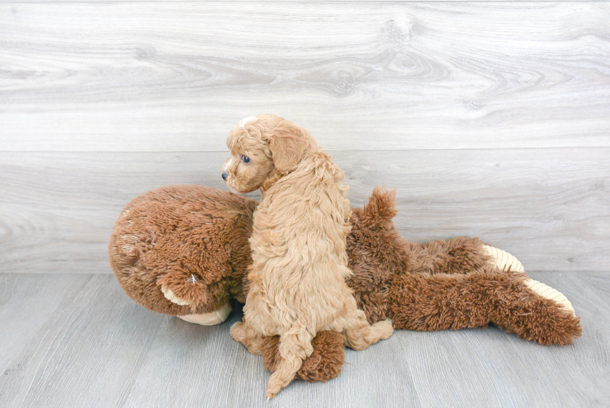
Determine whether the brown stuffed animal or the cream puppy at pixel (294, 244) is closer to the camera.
the cream puppy

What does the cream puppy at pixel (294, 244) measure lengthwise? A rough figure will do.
roughly 0.29 metres

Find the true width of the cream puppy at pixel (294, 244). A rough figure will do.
roughly 0.11 metres

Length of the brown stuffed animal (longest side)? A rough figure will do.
roughly 0.58 metres

